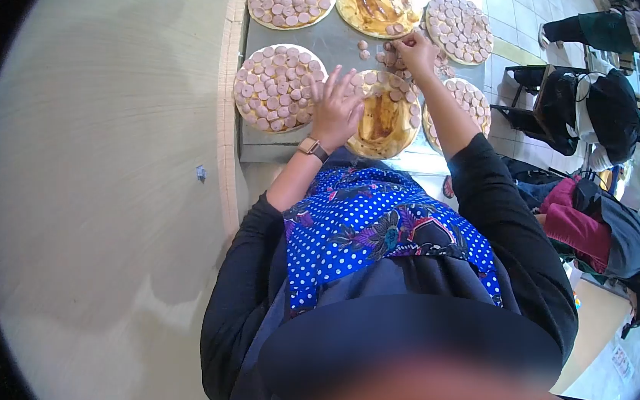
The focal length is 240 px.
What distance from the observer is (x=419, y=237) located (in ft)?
0.71

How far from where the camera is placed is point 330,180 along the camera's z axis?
0.51 m

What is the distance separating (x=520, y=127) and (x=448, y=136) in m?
1.43

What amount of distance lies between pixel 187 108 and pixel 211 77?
0.10 metres

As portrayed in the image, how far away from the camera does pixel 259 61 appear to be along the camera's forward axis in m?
0.44

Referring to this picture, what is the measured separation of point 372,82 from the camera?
0.45 m

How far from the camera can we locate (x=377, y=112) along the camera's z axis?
473 millimetres

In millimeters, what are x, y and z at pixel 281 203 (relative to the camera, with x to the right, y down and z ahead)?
(-65, 5, 390)

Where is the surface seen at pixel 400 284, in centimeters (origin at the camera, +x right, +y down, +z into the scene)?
(7.6, 8.2, 20.7)

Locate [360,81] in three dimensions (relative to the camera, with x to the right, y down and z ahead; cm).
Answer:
(8.3, -25.7, 45.5)

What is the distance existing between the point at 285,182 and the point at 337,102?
168 mm

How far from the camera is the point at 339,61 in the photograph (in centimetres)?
45.7

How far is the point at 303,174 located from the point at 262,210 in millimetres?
94

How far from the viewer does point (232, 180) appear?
550 millimetres

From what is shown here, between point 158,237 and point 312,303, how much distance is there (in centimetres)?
26.1

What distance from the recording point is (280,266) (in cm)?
25.0

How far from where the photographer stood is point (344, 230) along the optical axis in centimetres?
24.2
